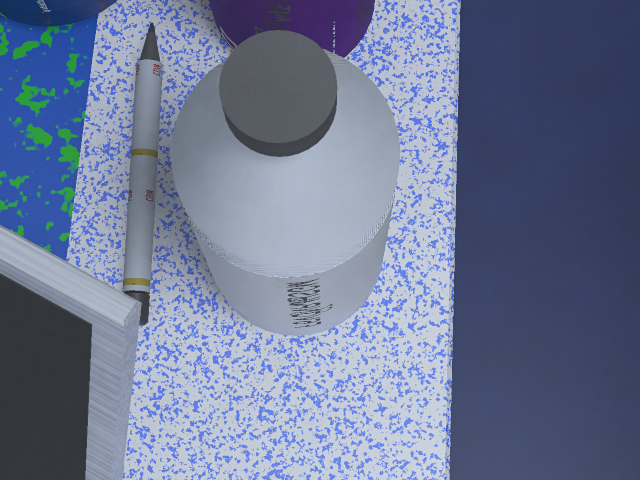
Please tell me the depth of the pen at (143, 175) as seen from the camera. Report lengths in centimeters.
55.8
I'd like the distance from the camera to the bottle at (288, 181). Report lengths in centimeters.
39.0
Work out how far point (339, 329) is from the camera's viewpoint. Report lengths in centimeters.
55.6
What depth would a depth sensor at the camera report for point (62, 338), in centimeters?
37.5
Are the camera and point (135, 382) separated by more than 40 cm? Answer yes or no.
yes
What's the spatial distance between the bottle at (288, 181) and point (62, 338), in centimeters?
7.3
What distance is point (101, 443) from the camera at, in centimeters?
42.4
Distance of point (84, 109) from the lens, in centimeters?
57.4
